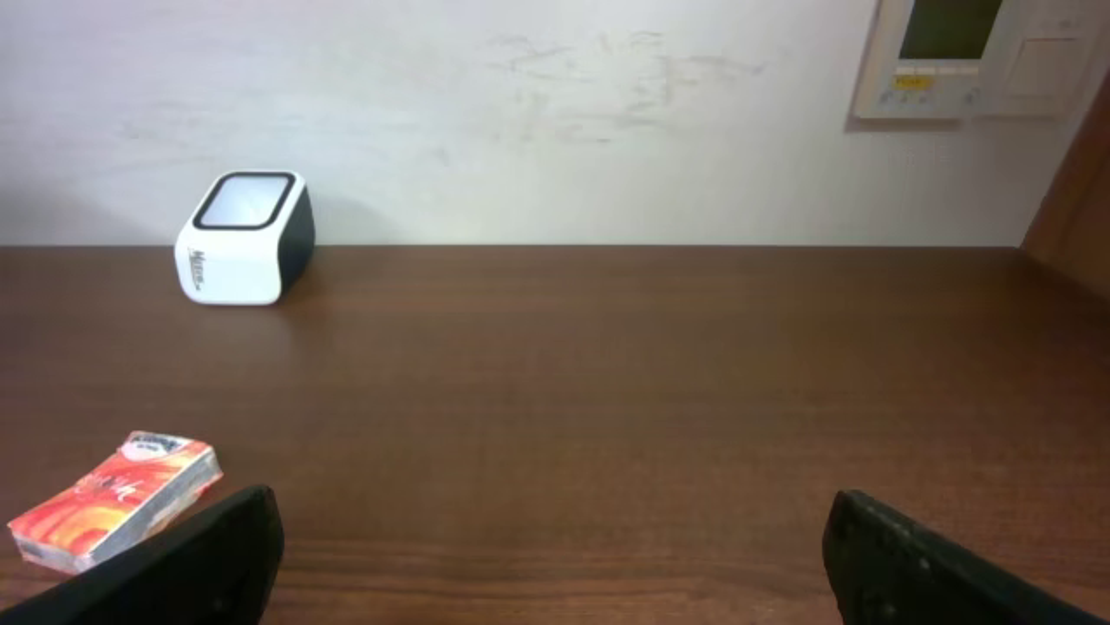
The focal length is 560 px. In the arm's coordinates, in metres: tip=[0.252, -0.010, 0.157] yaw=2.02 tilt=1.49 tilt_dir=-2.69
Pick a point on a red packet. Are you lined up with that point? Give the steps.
Red packet: at (148, 483)
Where the gripper would land if it went straight down: below the image
Error right in the image ≈ -0.204 m
Error up in the image ≈ 0.136 m
Image right, in the arm's axes = (cos(yaw), sin(yaw)) = (cos(2.02), sin(2.02)) = (-0.434, 0.901)
Image up, in the arm's axes = (-sin(yaw), cos(yaw)) = (-0.901, -0.434)
Move = error right × image right + error up × image up = -0.204 × (-0.434, 0.901) + 0.136 × (-0.901, -0.434) = (-0.034, -0.243) m
Goal = tip + move = (0.252, -0.010) + (-0.034, -0.243) = (0.218, -0.253) m
Distance to move = √((-0.034)² + (-0.243)²) = 0.245 m
Lined up (within 0.02 m)? 0.245 ≥ 0.02, so no
